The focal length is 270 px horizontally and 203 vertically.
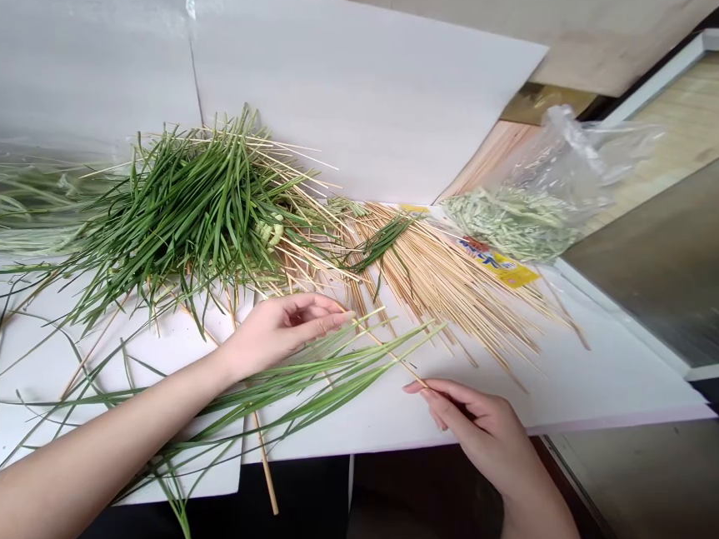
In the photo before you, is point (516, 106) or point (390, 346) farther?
point (516, 106)

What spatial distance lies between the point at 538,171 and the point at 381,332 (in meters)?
0.436

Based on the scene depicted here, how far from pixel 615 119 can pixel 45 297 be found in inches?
35.86

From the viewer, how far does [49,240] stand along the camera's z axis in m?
0.284

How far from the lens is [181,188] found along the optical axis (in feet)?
1.012

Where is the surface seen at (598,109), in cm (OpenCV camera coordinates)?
(40.6, -37.2, 54.1)

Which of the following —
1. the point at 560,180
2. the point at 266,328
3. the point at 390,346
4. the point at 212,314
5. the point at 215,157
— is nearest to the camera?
the point at 266,328

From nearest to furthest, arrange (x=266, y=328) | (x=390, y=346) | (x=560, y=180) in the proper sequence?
(x=266, y=328), (x=390, y=346), (x=560, y=180)

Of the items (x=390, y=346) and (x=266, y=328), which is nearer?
(x=266, y=328)

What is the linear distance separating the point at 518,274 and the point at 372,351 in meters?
0.392

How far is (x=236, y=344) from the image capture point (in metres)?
0.207

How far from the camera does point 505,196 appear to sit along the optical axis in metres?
0.544

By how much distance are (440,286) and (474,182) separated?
1.226 ft

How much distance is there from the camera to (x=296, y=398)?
0.264 meters

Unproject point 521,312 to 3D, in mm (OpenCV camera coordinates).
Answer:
(242, 88, 467)

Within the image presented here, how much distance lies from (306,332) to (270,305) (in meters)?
0.044

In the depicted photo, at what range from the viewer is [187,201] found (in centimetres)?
30.5

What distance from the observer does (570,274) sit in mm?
593

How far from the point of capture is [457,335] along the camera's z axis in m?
0.396

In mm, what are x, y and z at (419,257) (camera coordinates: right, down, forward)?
(100, -28, 497)

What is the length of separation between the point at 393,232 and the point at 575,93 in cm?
50.7

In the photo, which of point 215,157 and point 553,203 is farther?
point 553,203

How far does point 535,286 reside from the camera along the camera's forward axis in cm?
52.9
